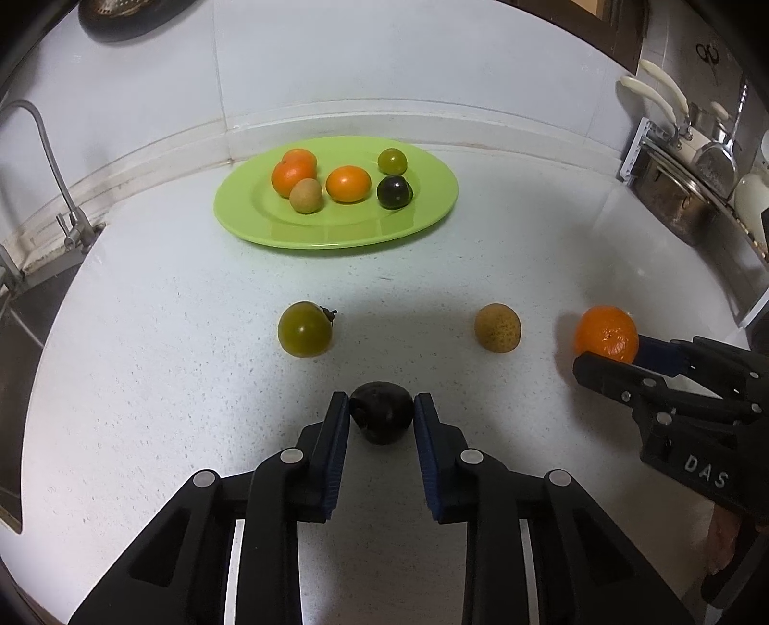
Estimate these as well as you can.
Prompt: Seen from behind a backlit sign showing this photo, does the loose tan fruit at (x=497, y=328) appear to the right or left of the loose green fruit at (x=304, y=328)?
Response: Left

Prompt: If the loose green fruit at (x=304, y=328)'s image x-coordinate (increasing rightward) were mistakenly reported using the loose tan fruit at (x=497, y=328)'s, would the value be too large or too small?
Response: Too large

